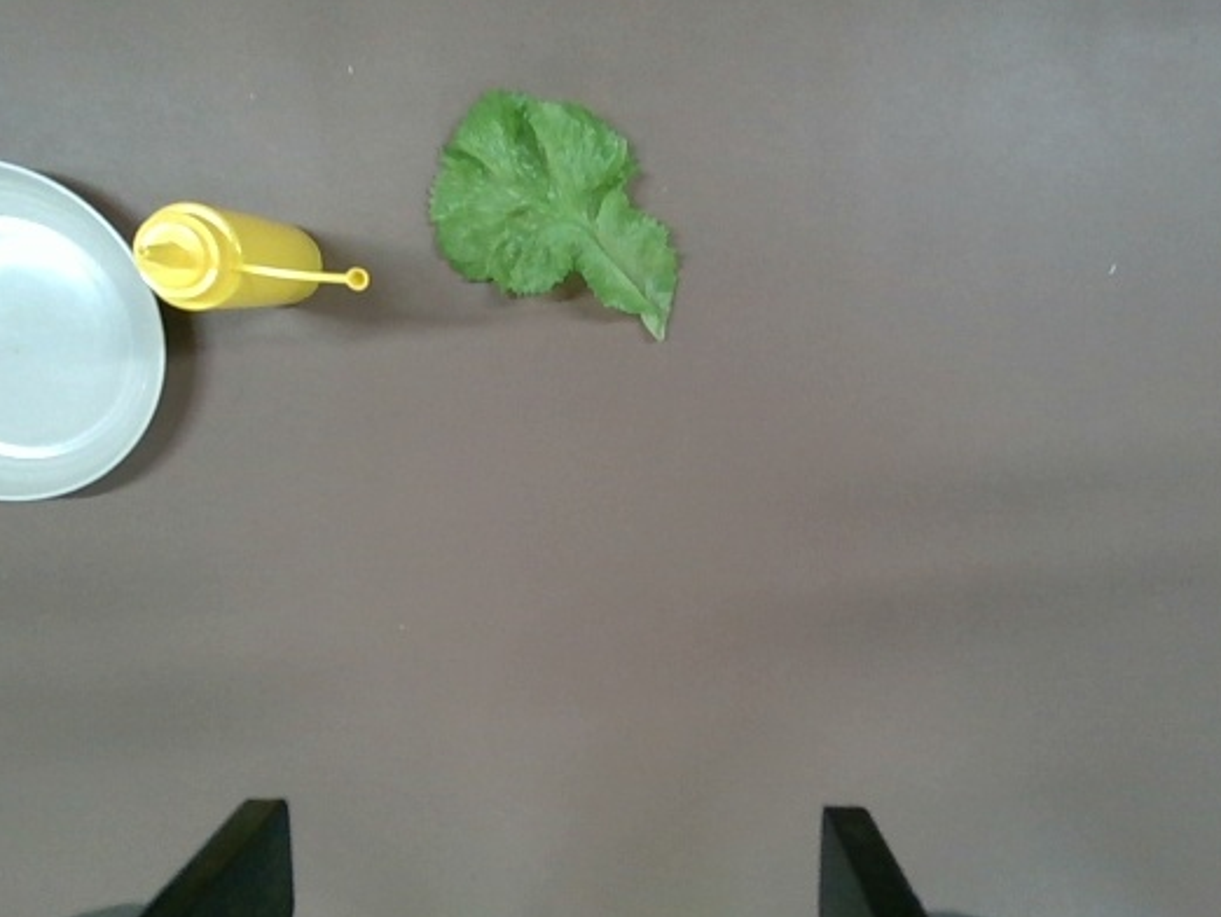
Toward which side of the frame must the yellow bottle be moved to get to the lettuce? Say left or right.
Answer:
right
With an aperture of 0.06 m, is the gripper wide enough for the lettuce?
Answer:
nope
